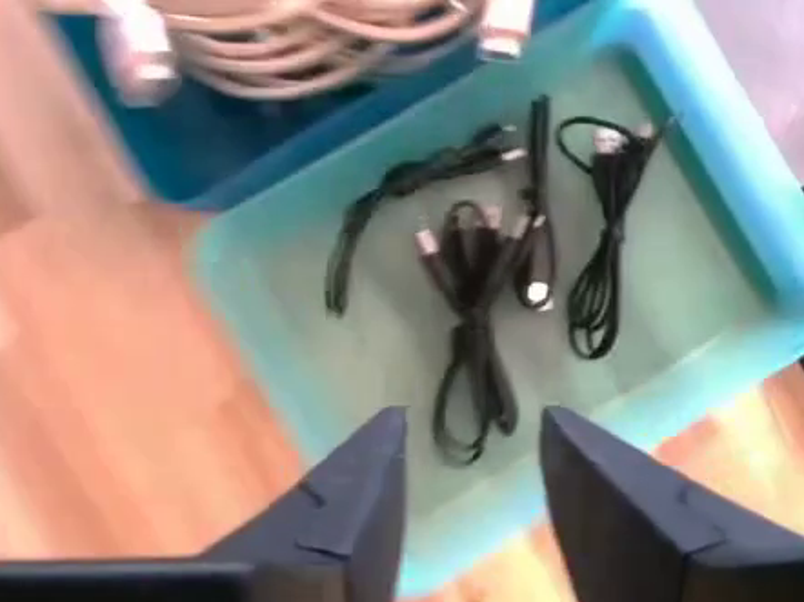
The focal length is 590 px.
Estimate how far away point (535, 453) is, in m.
0.323
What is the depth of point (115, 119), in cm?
25.9
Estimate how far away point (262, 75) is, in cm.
28.1
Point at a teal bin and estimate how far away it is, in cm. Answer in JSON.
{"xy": [739, 290], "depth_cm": 33.0}
